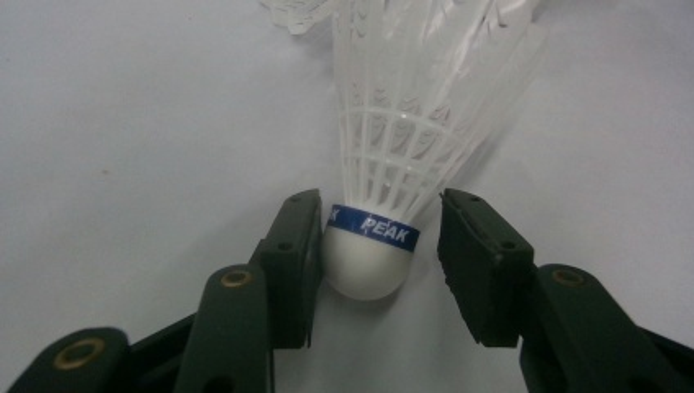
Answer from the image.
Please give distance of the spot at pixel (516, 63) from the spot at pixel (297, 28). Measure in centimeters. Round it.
9 centimetres
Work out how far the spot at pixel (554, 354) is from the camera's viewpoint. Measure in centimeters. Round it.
6 centimetres
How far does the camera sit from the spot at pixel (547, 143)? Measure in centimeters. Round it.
14 centimetres
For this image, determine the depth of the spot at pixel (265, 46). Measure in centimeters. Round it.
14 centimetres
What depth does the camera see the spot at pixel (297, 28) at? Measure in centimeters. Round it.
14 centimetres
